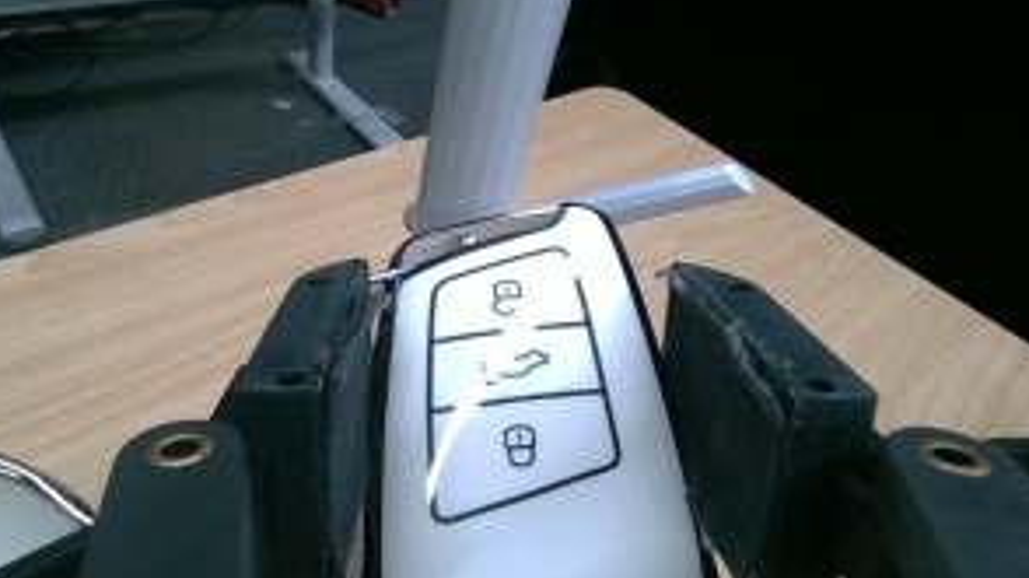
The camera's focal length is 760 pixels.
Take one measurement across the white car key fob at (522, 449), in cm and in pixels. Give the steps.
Actual size ≈ 3.5 cm
Endpoints: (376, 458), (673, 440)
Size in pixels = √((673 − 376)² + (458 − 440)²) = 298 px
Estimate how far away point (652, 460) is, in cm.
8.7
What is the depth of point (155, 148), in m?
1.623
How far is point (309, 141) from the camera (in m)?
1.735
